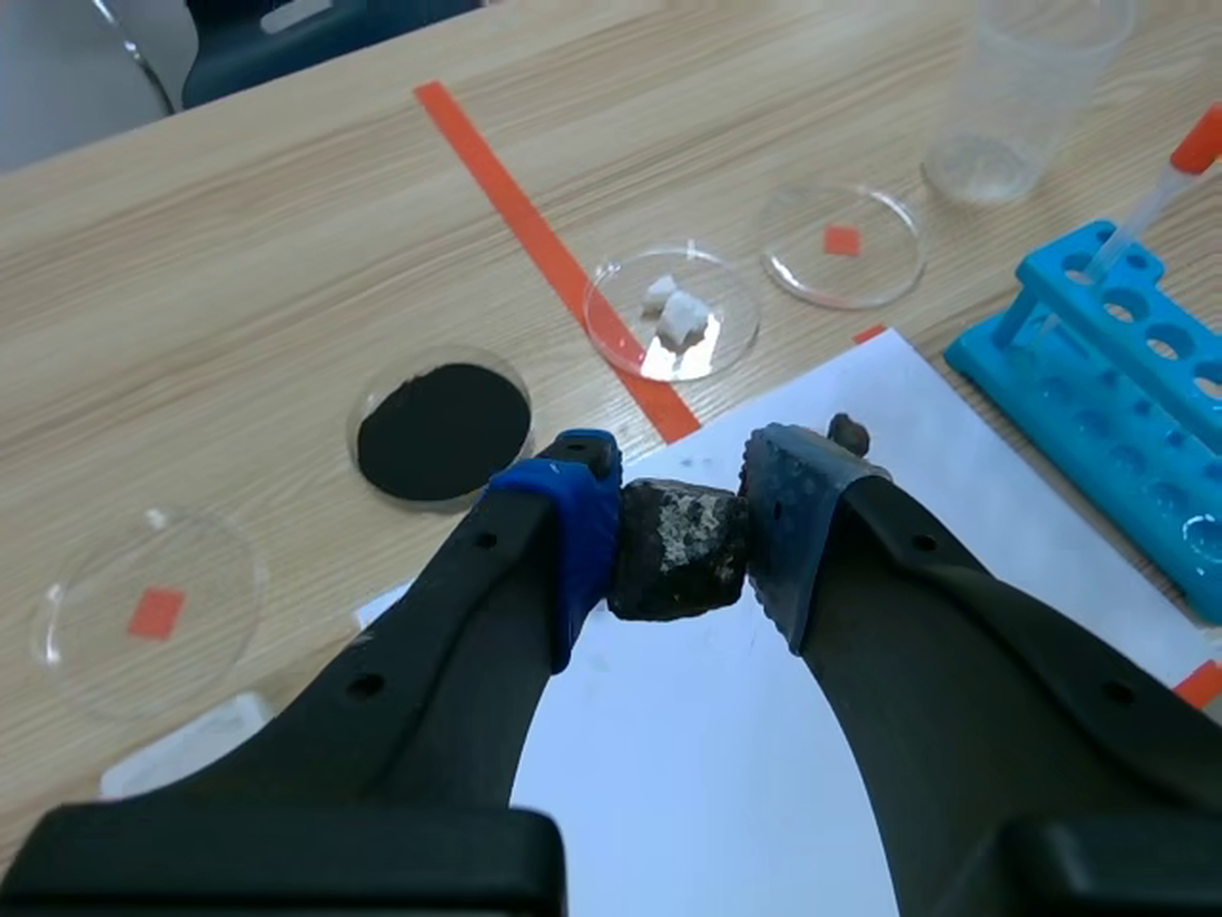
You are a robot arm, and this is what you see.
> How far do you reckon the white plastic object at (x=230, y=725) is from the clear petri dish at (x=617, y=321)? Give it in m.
about 0.257 metres
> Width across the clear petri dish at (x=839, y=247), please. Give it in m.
about 0.090 metres
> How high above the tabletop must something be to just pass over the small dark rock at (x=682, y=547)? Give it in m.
about 0.188 metres
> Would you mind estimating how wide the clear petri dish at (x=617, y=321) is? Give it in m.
about 0.093 metres
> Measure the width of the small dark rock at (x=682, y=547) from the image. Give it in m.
about 0.023 metres
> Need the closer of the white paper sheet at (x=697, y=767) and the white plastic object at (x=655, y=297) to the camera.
the white paper sheet
